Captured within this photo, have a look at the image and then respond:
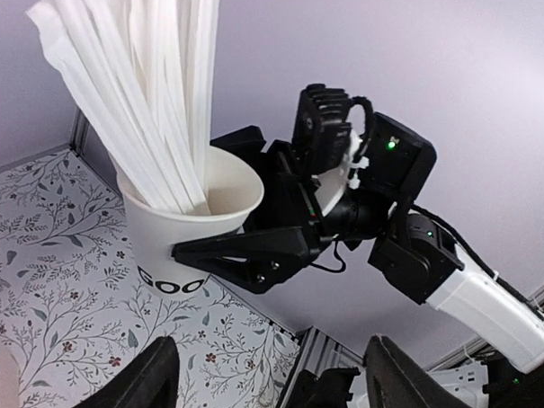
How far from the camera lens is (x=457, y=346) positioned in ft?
1.788

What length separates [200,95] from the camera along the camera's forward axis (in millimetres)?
176

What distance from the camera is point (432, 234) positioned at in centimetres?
26.6

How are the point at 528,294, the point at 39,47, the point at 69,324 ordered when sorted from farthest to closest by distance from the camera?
1. the point at 528,294
2. the point at 39,47
3. the point at 69,324

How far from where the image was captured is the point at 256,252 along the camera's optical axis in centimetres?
18.8

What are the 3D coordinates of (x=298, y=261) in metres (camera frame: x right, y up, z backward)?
(0.017, -0.037, -0.193)

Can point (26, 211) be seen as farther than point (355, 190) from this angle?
Yes

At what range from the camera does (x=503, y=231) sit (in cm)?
42.8

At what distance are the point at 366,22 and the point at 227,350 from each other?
585 mm

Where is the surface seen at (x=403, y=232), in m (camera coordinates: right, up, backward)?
(0.118, -0.026, -0.258)

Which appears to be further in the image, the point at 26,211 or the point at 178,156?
the point at 26,211

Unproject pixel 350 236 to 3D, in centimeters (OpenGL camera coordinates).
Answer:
(7.0, -3.0, -26.8)

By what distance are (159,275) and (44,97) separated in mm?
566

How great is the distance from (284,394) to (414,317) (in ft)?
0.978

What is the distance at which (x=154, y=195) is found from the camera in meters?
0.170

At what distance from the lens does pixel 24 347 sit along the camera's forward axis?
0.304 meters

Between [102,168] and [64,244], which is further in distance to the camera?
[102,168]

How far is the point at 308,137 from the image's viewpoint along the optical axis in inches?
7.20

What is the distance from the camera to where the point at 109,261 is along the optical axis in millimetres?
495

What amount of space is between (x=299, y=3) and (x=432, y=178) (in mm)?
349

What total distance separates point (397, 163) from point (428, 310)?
432mm

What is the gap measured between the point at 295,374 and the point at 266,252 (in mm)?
453

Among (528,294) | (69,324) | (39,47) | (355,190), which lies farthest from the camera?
(528,294)
